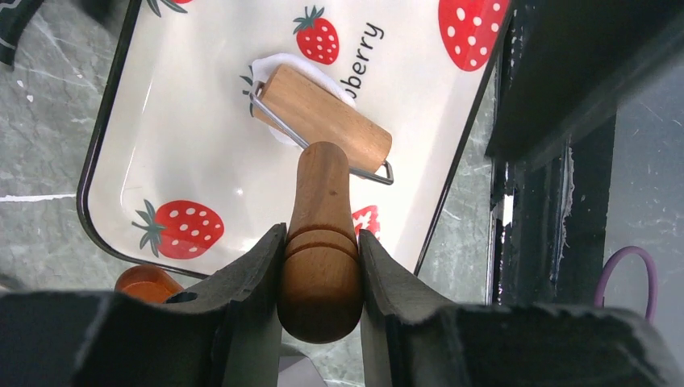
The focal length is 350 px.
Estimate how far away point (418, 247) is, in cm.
30.3
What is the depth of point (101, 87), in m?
0.246
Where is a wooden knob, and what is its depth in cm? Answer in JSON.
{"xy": [321, 294], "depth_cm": 7.9}
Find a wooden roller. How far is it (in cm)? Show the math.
Location: (314, 113)
Opposite edges: (267, 82), (383, 161)
Span in the image = √((383 − 267)² + (161 − 82)²) = 140 px
Real span ≈ 9.4 cm
Distance from the camera = focal length × real span / span in the image = 350 × 9.4 / 140 = 23.5 cm
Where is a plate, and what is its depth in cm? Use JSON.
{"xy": [186, 187], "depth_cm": 26.5}
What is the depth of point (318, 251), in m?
0.112
